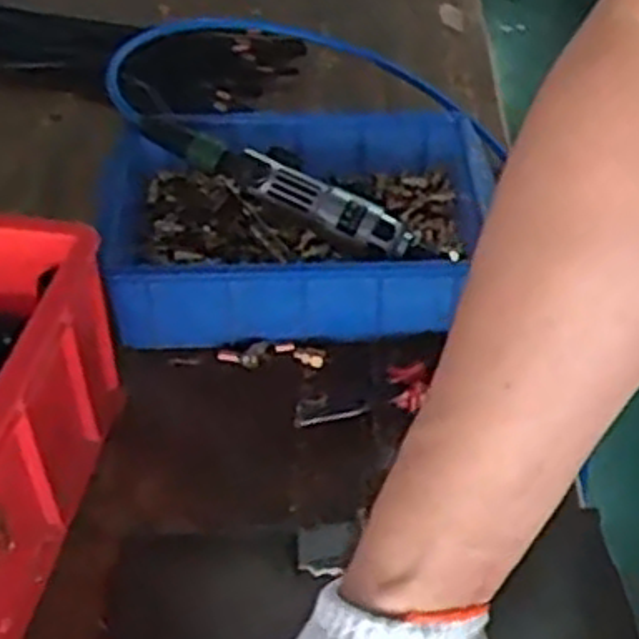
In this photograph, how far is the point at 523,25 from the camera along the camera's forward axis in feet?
8.468

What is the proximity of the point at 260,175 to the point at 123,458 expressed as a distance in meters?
0.242

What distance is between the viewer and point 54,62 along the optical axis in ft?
3.199

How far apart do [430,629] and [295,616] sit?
0.786ft

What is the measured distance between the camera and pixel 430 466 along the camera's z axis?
1.179 ft

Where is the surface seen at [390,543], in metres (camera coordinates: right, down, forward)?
(0.025, 0.080, 0.355)

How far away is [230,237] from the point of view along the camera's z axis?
797 millimetres

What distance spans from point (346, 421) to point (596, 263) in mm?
358

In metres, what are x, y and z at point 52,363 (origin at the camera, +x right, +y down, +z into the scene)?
(-0.153, 0.025, 0.586)

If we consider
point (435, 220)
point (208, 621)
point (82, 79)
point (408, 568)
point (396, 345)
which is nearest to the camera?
point (408, 568)

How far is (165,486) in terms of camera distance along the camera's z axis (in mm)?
651

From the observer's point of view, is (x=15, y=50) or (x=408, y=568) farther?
(x=15, y=50)

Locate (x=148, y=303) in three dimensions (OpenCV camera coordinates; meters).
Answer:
(-0.117, -0.011, 0.695)

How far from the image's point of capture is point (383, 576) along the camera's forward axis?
35.2cm

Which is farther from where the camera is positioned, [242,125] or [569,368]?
[242,125]

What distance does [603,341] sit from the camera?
1.175 ft

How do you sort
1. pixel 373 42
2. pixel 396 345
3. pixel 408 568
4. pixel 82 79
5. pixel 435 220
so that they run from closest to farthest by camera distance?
pixel 408 568
pixel 396 345
pixel 435 220
pixel 82 79
pixel 373 42

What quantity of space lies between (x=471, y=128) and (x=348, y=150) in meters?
0.106

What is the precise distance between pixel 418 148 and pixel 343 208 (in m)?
0.112

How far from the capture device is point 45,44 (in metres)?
1.002

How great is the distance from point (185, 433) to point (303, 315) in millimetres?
118

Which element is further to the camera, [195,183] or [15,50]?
[15,50]

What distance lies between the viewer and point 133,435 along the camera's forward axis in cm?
68.3
